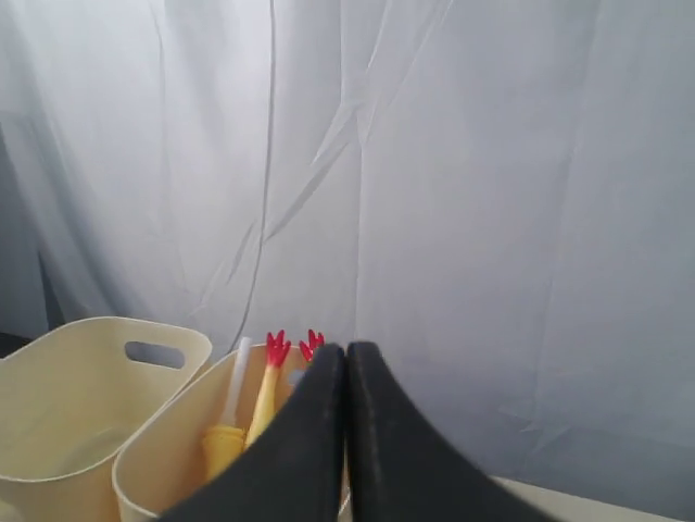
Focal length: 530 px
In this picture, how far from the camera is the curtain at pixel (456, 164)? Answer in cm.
Its depth is about 65.5 centimetres.
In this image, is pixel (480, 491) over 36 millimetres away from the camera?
Yes.
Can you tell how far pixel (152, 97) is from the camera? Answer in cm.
Looks like 76.3 centimetres.
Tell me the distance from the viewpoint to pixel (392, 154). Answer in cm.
About 67.8 centimetres.
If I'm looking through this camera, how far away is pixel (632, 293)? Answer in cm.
The depth is 63.3 centimetres.
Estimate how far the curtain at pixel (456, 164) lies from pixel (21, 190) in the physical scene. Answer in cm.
They're about 83.2 centimetres apart.
